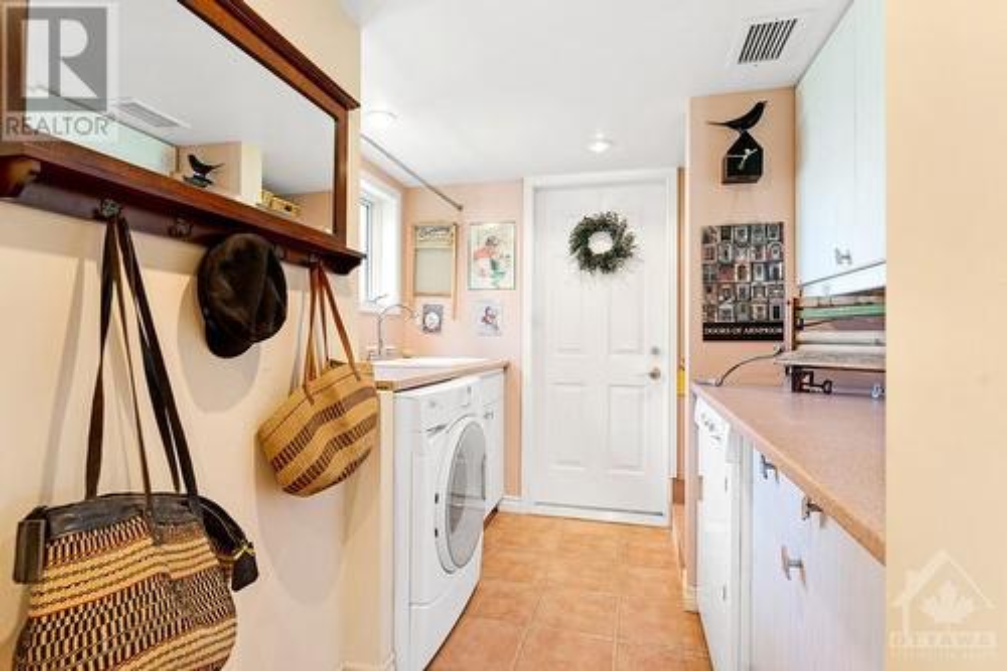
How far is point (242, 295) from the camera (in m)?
1.093
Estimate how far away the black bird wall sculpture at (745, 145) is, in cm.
207.8
